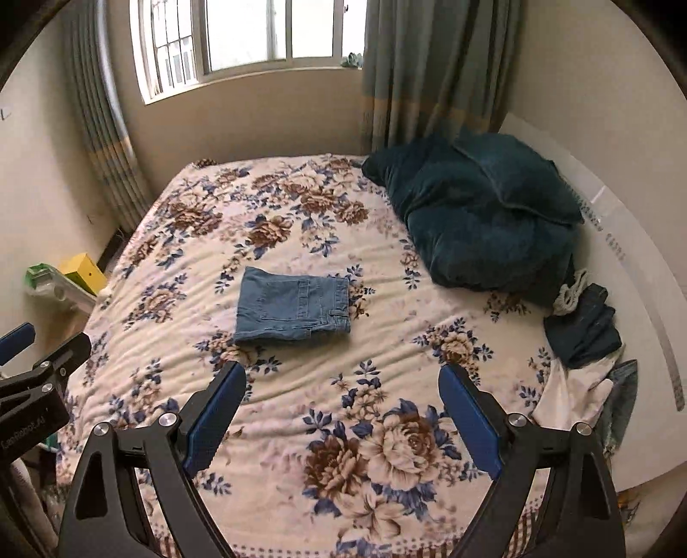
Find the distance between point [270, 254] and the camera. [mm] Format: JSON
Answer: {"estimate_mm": 858}
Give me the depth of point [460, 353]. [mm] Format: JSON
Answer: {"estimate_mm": 674}
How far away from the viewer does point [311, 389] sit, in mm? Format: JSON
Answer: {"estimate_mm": 604}
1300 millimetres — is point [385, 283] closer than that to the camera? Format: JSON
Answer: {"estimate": true}
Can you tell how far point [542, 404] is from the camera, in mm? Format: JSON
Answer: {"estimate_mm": 544}
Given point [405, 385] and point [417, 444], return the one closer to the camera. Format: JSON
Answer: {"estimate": "point [417, 444]"}
